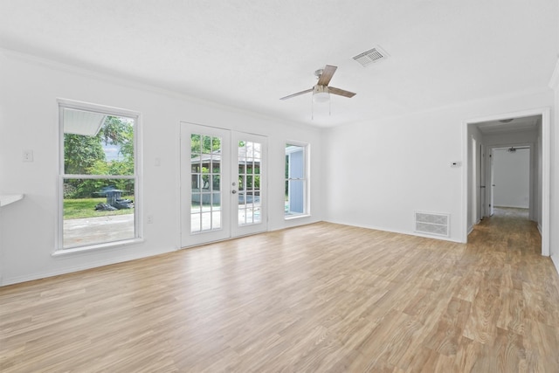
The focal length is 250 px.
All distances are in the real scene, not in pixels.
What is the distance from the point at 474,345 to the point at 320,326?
107 cm

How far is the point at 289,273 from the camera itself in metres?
3.05

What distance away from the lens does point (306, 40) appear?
2492mm

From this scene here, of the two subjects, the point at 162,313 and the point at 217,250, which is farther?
the point at 217,250

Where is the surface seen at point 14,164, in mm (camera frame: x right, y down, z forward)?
(-2983, -246, 2779)

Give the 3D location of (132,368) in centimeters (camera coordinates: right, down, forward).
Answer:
(-91, 112, 152)

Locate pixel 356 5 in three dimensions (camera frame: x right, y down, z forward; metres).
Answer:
(0.62, -1.46, 2.00)

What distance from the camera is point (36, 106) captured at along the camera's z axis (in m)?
2.90

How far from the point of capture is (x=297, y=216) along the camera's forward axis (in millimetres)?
6254

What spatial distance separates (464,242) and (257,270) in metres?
3.87

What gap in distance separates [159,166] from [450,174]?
16.9 feet

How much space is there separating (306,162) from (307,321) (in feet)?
15.9

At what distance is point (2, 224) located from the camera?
107 inches

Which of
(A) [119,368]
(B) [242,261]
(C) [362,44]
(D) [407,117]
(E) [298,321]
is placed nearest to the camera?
(A) [119,368]

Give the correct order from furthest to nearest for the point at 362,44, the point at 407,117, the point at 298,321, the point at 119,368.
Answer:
the point at 407,117
the point at 362,44
the point at 298,321
the point at 119,368

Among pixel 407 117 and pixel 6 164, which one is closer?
pixel 6 164

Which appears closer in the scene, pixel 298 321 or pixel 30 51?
pixel 298 321

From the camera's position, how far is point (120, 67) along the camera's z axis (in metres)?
3.10

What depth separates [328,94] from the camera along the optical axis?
10.1 ft

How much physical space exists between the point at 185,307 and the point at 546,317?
3.10m

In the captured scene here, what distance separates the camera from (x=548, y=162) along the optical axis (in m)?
3.69

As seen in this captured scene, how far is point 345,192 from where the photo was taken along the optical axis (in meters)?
6.28

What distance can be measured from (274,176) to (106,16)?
3888mm
